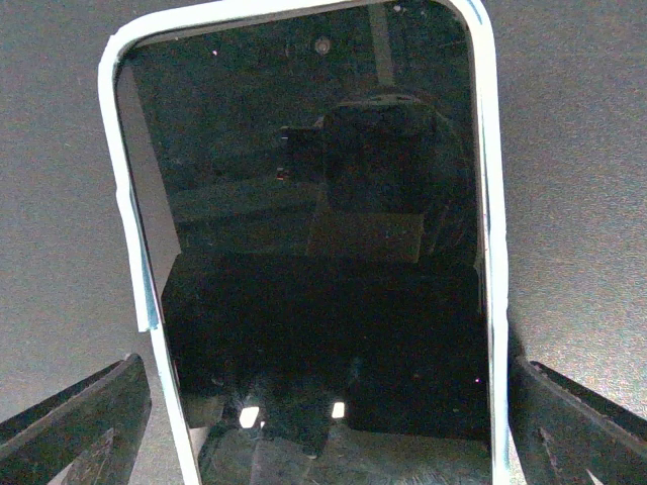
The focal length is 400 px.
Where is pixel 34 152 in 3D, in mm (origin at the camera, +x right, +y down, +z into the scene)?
(-69, -22, 94)

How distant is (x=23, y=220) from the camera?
9.8 centimetres

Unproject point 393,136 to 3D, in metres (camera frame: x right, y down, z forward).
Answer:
(0.015, -0.023, 0.084)

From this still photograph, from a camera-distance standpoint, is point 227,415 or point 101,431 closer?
point 101,431

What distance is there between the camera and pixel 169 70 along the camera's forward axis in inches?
3.37

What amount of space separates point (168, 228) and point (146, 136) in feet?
0.070

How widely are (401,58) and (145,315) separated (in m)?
0.083

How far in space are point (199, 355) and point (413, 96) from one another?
0.078 m

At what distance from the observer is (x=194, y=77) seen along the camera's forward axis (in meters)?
0.085

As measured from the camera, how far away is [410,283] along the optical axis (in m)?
0.089

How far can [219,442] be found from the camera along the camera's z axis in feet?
0.334

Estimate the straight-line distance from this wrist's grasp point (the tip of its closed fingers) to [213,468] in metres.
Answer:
0.040

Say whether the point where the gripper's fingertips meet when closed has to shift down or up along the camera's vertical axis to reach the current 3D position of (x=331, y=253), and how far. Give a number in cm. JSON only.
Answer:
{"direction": "up", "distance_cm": 3.1}

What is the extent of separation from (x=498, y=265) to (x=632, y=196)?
3.1 cm

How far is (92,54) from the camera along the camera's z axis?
8.7cm

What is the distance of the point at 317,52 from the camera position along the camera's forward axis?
0.082 metres

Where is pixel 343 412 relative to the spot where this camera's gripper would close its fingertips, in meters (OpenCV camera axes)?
(0.004, 0.008, 0.001)

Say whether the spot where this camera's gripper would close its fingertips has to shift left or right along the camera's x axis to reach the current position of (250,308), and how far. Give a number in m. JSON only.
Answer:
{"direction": "left", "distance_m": 0.018}

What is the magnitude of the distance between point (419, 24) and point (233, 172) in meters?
0.049

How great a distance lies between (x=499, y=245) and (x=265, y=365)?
6.1 cm

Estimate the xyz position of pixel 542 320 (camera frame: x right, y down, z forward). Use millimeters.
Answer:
(50, 17, 91)

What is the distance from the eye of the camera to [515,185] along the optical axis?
8.5cm

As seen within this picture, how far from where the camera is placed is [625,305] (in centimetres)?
8.8
